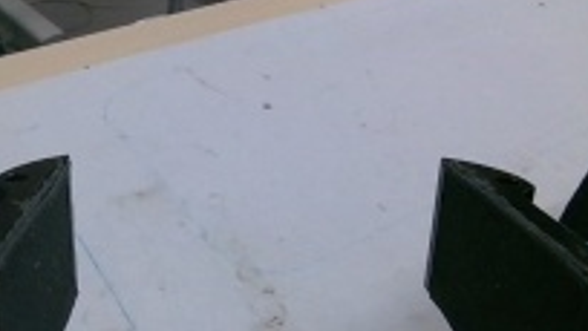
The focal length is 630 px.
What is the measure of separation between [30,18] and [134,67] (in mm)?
1326

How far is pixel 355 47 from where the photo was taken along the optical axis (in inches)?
18.15

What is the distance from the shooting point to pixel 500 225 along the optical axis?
0.291 feet

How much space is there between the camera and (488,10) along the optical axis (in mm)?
532

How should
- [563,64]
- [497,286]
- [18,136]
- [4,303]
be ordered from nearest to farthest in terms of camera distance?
[4,303] < [497,286] < [18,136] < [563,64]

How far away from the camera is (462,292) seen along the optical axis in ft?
0.32

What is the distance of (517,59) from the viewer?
1.552ft

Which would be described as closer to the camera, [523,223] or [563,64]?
[523,223]

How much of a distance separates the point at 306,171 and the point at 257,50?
0.13 m

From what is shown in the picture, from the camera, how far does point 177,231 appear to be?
30.3 centimetres

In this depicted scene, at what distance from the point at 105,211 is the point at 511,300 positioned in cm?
25.4

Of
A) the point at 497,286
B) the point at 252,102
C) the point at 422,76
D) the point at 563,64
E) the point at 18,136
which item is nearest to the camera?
the point at 497,286

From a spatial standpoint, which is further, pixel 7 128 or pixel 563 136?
pixel 563 136

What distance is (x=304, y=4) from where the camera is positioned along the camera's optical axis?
1.760 feet

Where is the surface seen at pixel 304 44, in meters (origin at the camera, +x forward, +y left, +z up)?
(0.458, -0.006, 0.087)

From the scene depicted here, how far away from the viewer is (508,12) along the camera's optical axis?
0.53 meters

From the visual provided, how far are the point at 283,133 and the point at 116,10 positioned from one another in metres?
1.55

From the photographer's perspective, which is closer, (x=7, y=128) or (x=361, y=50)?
(x=7, y=128)

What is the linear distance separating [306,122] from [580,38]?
0.25m

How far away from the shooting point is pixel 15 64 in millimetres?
423

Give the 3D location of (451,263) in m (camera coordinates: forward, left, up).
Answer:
(0.102, -0.024, -0.015)

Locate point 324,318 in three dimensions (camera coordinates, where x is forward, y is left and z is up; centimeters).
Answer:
(27.7, -1.2, -6.7)

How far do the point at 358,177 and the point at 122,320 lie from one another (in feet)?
0.51
